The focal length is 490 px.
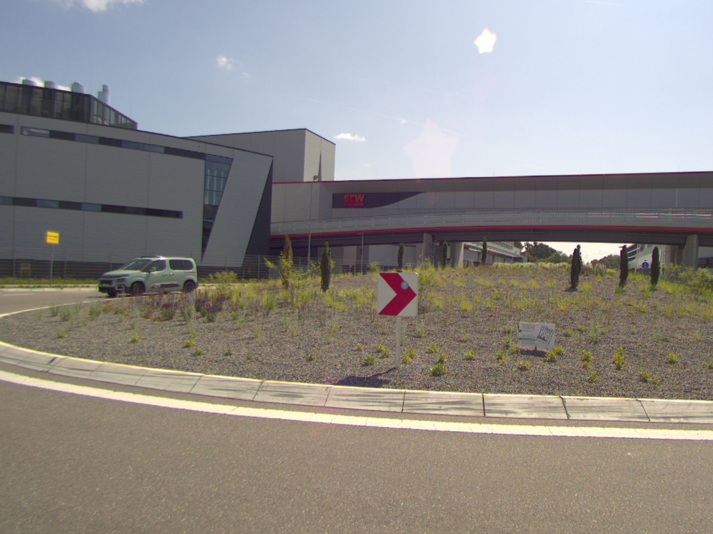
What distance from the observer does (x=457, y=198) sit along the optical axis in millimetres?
62201

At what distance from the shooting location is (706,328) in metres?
8.29

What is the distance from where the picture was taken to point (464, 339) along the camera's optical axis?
726 cm

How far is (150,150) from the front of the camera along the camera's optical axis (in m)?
50.8

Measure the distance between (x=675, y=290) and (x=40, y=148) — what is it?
5165 cm

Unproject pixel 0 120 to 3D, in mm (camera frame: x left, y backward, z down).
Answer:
(31075, -46481, -12362)

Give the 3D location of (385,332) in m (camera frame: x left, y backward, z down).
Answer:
(-0.47, -7.91, 1.01)

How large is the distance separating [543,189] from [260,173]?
33.3 m

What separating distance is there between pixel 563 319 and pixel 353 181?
60.4 meters

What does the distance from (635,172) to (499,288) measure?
50.0 metres

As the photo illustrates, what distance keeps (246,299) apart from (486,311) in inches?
227

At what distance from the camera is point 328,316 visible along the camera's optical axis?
845 cm

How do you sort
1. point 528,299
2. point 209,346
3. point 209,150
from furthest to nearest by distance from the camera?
point 209,150 > point 528,299 > point 209,346

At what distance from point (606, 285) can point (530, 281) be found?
7.56 feet

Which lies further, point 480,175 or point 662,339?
point 480,175

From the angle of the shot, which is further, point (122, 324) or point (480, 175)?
point (480, 175)

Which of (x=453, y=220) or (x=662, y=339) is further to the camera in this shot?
(x=453, y=220)

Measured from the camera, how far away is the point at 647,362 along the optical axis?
242 inches

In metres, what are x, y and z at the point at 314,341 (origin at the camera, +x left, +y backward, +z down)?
(0.59, -7.28, 1.04)

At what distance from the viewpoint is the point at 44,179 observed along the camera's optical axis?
1869 inches

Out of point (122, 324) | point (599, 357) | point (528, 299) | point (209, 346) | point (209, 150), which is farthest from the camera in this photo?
point (209, 150)

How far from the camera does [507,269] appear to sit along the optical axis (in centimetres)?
1776

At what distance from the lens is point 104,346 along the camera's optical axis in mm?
7238
